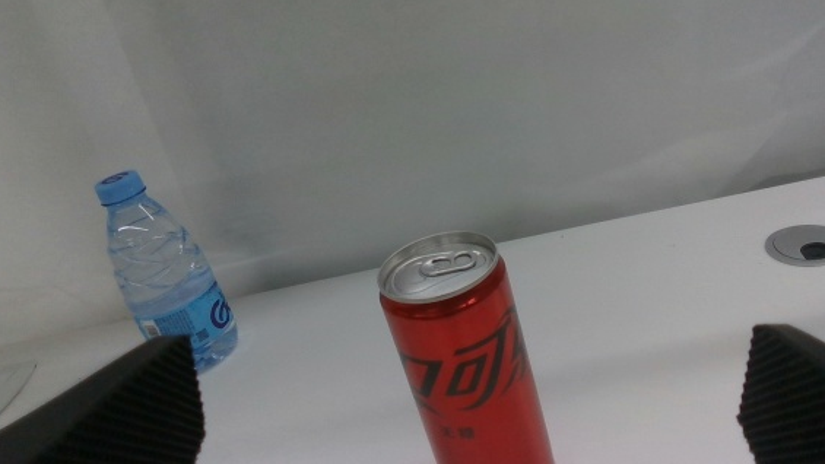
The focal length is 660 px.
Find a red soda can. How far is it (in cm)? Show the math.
Position in the image: (465, 348)
Opposite edges: (405, 371), (524, 341)
Apparent span = √((524 - 405)² + (371 - 341)²) = 123 px
True span ≈ 5.3 cm
Distance = focal length × true span / apparent span = 660 × 5.3 / 123 = 28.4 cm
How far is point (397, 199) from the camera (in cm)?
61.2
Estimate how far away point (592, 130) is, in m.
0.589
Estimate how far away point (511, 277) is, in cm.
54.4
